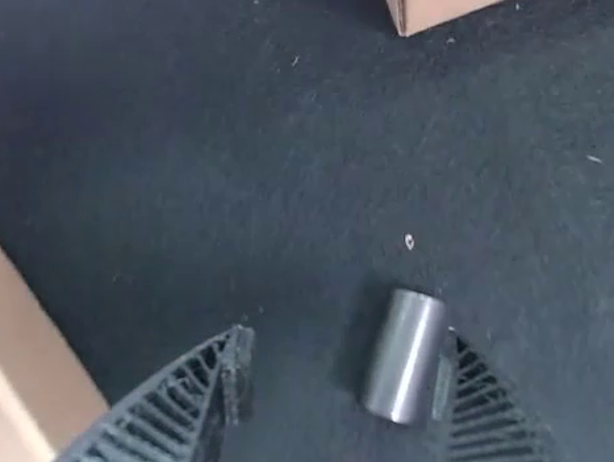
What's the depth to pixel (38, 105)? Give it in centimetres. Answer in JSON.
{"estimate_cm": 20.1}
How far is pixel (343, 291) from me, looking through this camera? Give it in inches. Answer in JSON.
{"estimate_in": 6.7}
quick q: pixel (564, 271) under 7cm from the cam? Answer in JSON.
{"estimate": false}
